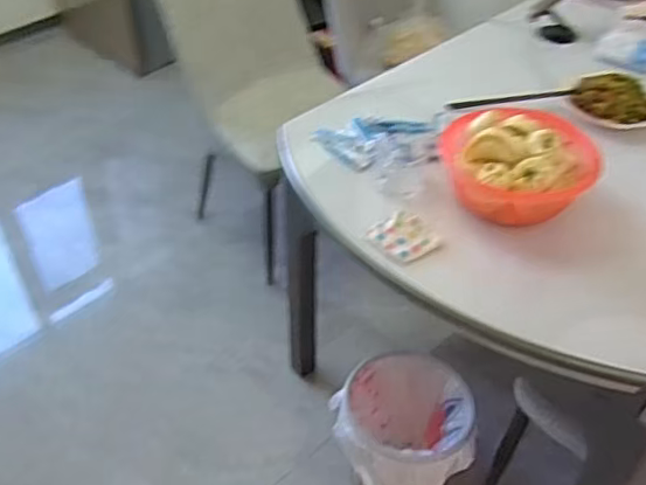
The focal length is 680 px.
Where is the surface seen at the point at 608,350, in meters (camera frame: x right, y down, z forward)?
(0.438, 0.167, 1.098)

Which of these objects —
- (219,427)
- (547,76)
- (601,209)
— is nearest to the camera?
(601,209)

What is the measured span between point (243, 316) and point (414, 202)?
3.022 ft

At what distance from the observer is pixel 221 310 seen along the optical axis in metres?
1.970

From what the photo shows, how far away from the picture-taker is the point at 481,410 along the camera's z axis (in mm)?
1723

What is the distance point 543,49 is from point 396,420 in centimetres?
86.0

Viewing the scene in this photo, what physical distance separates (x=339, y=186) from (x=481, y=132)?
0.809 feet

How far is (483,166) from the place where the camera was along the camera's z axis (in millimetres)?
1075

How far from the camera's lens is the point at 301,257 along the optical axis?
1.447 meters

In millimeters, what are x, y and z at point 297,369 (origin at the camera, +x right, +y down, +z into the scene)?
(-68, 320, 1701)

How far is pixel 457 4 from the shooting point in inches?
90.05

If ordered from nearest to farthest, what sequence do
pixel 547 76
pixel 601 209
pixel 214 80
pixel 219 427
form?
pixel 601 209, pixel 547 76, pixel 219 427, pixel 214 80

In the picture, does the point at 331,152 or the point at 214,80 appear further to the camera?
the point at 214,80

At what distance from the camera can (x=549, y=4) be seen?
153.7 cm

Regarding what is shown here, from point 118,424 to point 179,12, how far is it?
3.369 feet

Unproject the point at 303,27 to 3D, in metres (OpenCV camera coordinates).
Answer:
(-0.060, -0.605, 1.919)

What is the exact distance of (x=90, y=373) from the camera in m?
1.598

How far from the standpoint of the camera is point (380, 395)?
150.7cm

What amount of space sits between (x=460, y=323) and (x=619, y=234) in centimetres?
32.6

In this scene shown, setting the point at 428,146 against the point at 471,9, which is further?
the point at 471,9

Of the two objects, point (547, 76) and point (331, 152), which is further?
point (547, 76)

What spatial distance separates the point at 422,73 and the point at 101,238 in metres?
1.739

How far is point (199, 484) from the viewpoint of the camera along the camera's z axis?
1530 mm
